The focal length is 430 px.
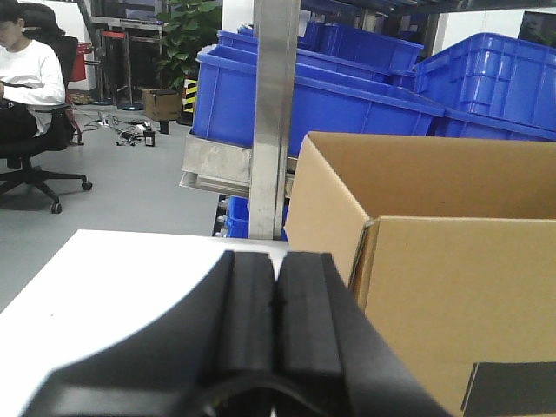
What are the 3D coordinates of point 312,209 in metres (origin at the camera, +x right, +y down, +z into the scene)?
(0.046, 0.021, 0.441)

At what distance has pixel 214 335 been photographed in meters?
0.074

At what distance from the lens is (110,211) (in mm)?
2492

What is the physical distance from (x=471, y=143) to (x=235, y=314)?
0.577 m

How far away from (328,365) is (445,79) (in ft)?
3.276

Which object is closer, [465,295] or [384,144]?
[465,295]

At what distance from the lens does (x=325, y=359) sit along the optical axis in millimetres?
73

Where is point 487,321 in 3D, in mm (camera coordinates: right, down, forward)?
(172, 103, 337)

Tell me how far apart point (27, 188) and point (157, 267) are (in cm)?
243.1

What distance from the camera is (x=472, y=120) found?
2.640ft

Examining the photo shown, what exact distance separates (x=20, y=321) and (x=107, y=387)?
1.896ft

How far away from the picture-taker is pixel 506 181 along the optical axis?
0.605m

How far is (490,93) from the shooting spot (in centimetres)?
85.9

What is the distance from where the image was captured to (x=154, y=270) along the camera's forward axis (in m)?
0.667

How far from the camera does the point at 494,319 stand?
0.337m

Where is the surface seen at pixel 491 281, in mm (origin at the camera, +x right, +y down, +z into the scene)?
(168, 70, 325)

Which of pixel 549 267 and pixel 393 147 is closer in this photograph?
pixel 549 267

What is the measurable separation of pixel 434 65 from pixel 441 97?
10.8 centimetres

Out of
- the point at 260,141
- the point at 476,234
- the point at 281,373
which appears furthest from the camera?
the point at 260,141

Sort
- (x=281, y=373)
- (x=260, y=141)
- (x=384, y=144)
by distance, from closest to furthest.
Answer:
(x=281, y=373), (x=384, y=144), (x=260, y=141)

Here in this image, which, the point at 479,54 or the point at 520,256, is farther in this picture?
the point at 479,54

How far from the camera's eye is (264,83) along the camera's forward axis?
701 mm

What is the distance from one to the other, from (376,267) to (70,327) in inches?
16.00
